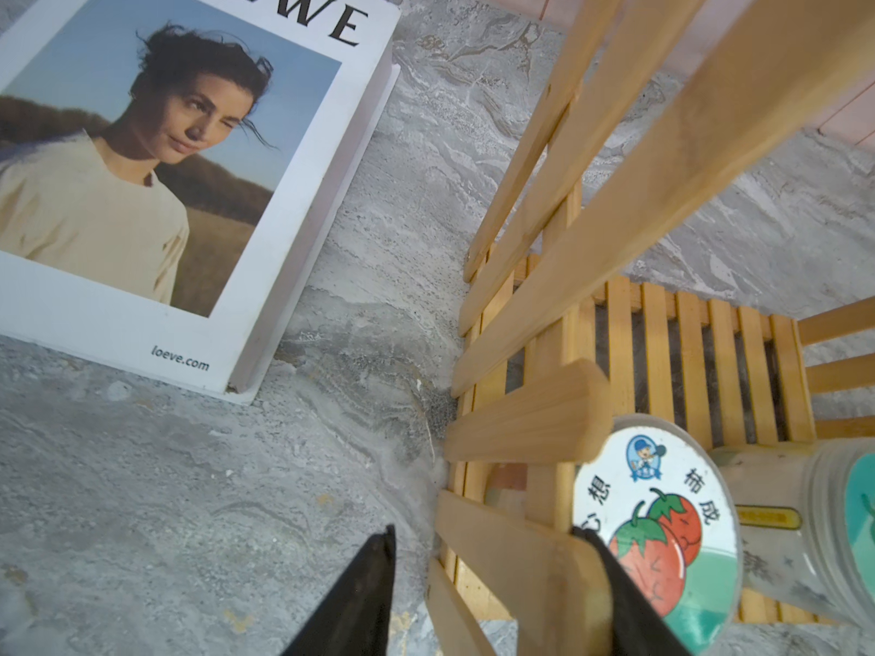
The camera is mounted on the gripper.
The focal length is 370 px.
The left/right gap between the gripper fingers and the magazine at (170, 126) measures 16.5 cm to the left.
For a straight-on approach to the sunflower jar at (856, 552), shift the end effector 15.9 cm to the right and 5.8 cm down.
The side of the gripper that the tomato jar at (651, 497) is on is the right.
Along the gripper's pointing direction, the sunflower jar at (856, 552) lies ahead of the fingertips by 3.7 cm.
